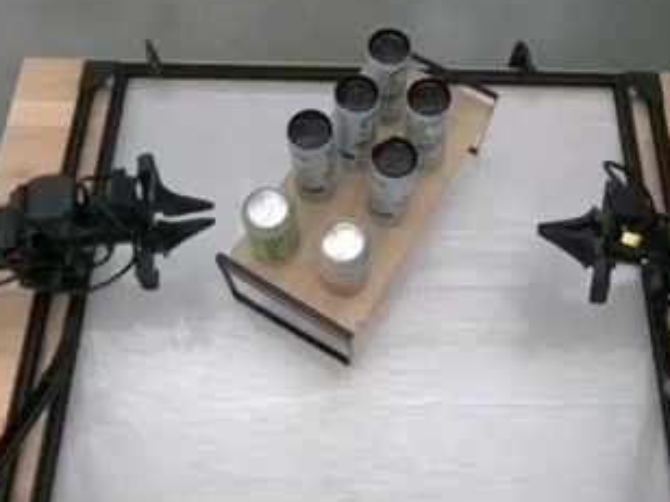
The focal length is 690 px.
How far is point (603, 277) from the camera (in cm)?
83.6
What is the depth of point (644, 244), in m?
0.865
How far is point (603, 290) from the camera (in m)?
0.846
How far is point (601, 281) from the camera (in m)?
0.837
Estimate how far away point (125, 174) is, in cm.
85.6
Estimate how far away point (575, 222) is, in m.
0.928
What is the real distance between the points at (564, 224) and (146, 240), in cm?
54.7
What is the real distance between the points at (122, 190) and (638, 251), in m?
0.646
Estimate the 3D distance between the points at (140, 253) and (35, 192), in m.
0.139
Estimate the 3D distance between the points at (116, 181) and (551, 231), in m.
0.565
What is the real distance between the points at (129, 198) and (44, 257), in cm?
17.8
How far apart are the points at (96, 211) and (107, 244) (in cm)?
4.6
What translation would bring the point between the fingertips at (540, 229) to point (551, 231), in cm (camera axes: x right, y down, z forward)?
1.0, 0.2, -1.6
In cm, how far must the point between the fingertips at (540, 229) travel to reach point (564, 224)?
3.2
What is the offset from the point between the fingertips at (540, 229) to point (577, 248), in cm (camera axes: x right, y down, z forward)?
4.3, 2.5, -2.2
